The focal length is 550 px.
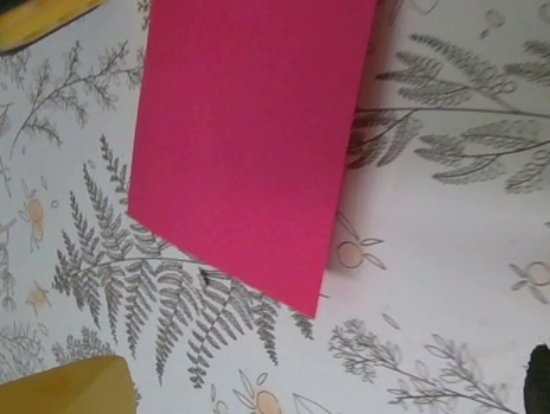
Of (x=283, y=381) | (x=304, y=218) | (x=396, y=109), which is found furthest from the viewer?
(x=283, y=381)

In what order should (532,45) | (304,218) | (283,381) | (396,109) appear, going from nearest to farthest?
(532,45) < (396,109) < (304,218) < (283,381)

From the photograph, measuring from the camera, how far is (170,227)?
20.1 centimetres

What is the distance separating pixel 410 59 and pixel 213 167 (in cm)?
7.6

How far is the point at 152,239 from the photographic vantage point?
216 millimetres

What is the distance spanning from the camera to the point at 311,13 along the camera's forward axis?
0.470ft

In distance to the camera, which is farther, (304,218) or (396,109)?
(304,218)

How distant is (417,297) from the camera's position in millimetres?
143

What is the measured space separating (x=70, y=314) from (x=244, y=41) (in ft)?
0.559

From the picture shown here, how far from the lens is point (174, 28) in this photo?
179 millimetres

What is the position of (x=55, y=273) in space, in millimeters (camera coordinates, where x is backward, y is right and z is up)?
(-272, -104, -31)

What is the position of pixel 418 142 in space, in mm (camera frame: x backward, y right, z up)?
(-135, 36, 16)

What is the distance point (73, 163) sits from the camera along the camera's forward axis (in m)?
0.245

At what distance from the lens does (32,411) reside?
75mm

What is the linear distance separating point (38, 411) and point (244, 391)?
0.421 ft

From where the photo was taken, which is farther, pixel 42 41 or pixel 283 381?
pixel 42 41

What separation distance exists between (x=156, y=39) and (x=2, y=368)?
23.8 centimetres

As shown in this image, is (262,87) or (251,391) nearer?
(262,87)

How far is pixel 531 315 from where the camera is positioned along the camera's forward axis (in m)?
0.124

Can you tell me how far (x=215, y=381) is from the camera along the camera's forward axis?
0.675 feet

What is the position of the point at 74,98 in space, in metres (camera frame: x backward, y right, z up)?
(-0.236, -0.084, 0.046)

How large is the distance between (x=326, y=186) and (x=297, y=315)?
4.6 cm

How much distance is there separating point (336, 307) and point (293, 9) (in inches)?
3.40
